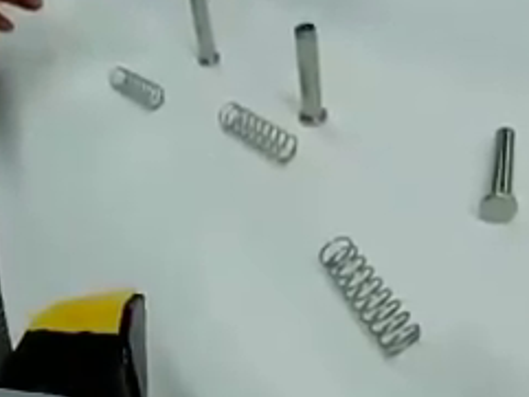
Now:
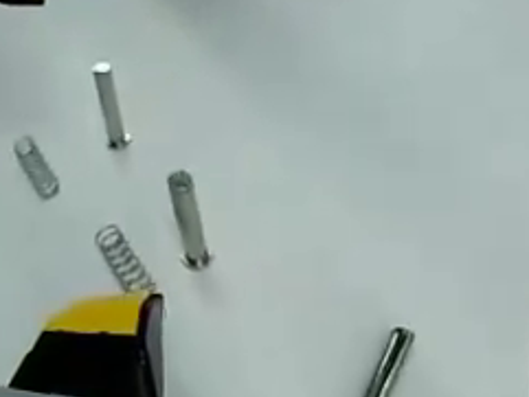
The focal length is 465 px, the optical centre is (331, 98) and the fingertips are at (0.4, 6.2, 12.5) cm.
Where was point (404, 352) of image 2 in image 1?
[510, 147]
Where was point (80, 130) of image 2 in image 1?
[171, 57]
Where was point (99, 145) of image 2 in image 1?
[192, 65]
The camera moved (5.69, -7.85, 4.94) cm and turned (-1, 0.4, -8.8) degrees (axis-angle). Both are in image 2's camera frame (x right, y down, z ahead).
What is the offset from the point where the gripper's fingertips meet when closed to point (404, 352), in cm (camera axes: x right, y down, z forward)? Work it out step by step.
Match in image 1: (510, 147)
Lens distortion: too large to triangulate
Depth ≈ 18.6 cm
Right of the camera ≈ 3.3 cm
Down from the camera ≈ 11.5 cm
Offset = (right, down, depth) − fingertips = (3.3, 11.5, 18.6) − (0.4, 6.2, 12.5) = (2.9, 5.3, 6.1) cm
Would closing now pinch that exact spot? no
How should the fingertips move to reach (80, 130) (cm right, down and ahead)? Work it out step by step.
Match in image 1: (171, 57)
Lens distortion: significant, but it mostly cancels in the depth
Without the rotation = (171, 57) rotated by (1, -0.4, 8.8) degrees = (176, 24)
Disparity in y = 24 − 130 = -106 px
Pixels from centre = 24 − 98 = -74 px
Depth = (focal length × move down − pixels from centre × move ahead) ÷ disparity = (465 × (-7.85) − (-74) × 4.94) ÷ (-106) = (-3650.25 − (-365.56)) ÷ (-106) = -3284.69 ÷ (-106) = 31.0 cm
Right of the camera ≈ -18.8 cm
Down from the camera ≈ 2.4 cm
Offset = (right, down, depth) − fingertips = (-18.8, 2.4, 31.0) − (0.4, 6.2, 12.5) = (-19.2, -3.8, 18.5) cm
Would closing now pinch that exact spot? no
